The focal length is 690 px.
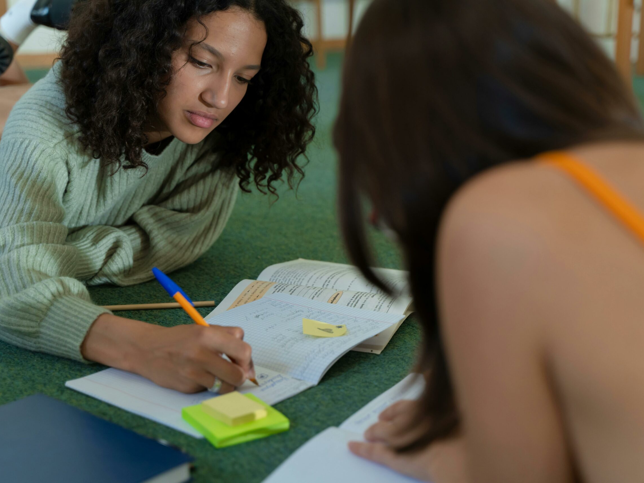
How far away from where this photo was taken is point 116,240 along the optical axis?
138 cm

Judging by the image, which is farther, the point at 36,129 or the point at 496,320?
the point at 36,129

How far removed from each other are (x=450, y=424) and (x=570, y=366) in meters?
0.17

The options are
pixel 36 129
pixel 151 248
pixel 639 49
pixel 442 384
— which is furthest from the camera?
pixel 639 49

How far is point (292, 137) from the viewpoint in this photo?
152cm

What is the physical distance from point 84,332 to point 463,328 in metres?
0.64

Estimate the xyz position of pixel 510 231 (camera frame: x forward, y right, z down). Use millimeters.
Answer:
(461, 126, -7)

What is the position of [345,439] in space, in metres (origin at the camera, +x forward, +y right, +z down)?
(0.76, 0.03, 0.22)

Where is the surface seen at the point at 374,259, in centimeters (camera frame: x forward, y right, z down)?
(61, 5, 2)

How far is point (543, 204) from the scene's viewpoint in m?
0.47

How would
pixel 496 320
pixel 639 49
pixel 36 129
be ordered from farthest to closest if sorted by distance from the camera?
pixel 639 49 > pixel 36 129 > pixel 496 320

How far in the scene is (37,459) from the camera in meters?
0.71

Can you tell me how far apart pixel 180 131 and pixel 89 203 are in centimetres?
23

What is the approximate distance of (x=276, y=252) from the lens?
5.17 ft

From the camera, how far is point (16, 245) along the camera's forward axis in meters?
1.09

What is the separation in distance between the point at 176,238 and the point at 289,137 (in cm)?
33

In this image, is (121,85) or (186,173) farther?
(186,173)

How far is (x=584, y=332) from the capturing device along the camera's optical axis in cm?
47

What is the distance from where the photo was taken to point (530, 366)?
49 centimetres

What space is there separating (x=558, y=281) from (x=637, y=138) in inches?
6.0

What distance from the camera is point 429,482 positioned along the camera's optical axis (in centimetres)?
67

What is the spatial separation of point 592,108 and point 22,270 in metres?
0.84

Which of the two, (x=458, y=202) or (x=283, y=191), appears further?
(x=283, y=191)
